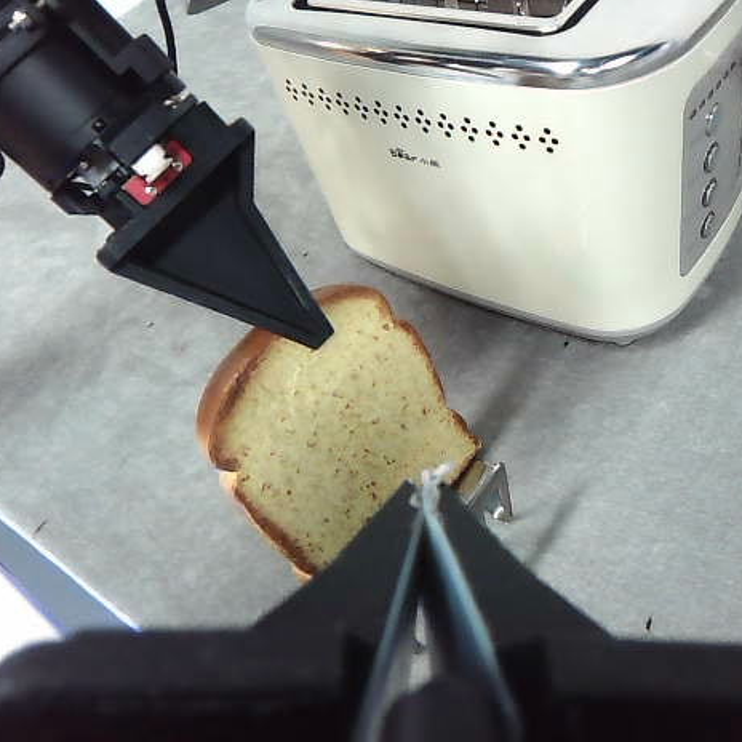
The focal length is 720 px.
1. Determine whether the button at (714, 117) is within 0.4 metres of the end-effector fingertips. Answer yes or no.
Yes.
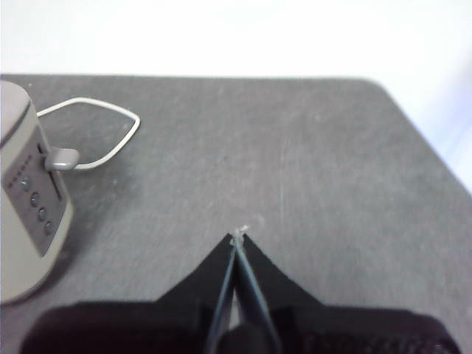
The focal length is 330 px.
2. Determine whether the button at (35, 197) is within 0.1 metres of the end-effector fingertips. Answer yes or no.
No.
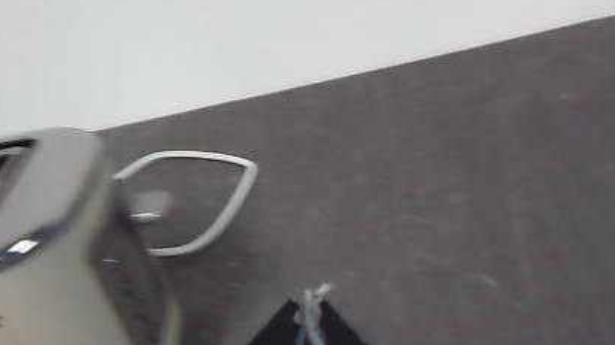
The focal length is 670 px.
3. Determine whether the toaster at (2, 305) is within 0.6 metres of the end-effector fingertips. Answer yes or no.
Yes.
